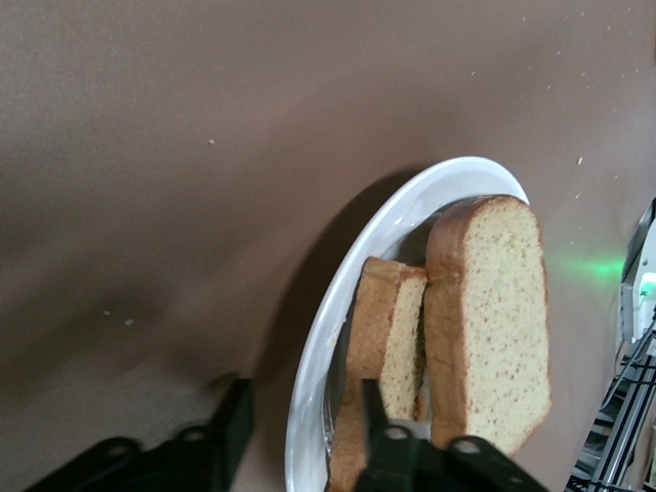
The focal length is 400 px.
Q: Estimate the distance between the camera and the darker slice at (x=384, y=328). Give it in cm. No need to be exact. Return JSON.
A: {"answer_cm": 16}
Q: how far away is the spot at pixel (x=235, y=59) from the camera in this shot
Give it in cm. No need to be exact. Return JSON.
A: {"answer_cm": 14}
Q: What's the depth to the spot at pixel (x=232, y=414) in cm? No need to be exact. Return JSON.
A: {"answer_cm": 13}
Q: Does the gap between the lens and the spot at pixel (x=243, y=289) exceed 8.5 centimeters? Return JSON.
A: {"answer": true}
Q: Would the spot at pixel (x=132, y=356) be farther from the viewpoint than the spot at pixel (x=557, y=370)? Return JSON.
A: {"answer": false}
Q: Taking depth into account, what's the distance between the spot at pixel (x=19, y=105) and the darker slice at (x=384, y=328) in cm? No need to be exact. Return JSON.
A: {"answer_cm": 13}
